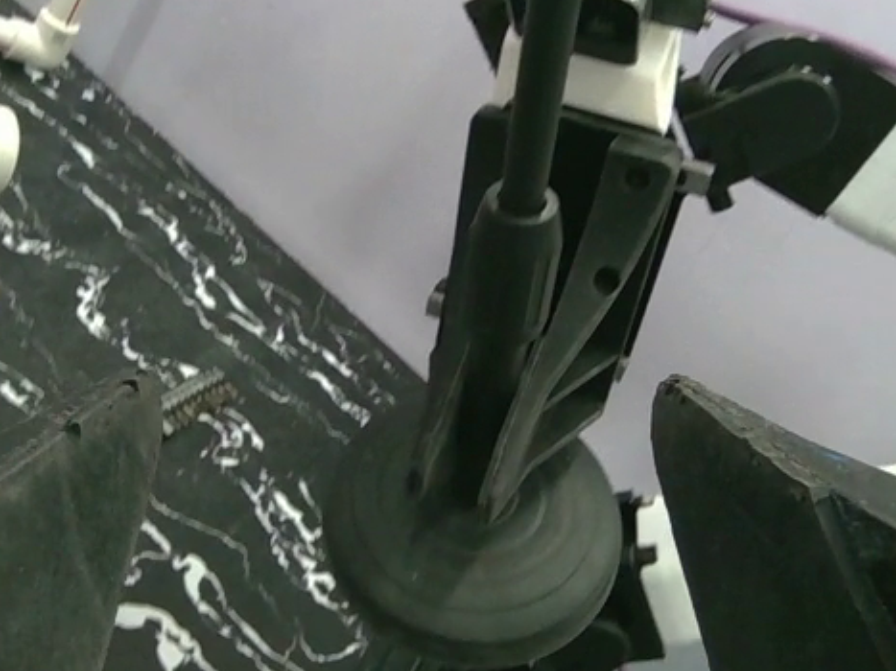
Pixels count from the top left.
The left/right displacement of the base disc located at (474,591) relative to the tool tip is 2.1 centimeters to the right.
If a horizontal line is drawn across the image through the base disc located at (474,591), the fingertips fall above it.
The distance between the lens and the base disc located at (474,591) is 26.9 centimeters.
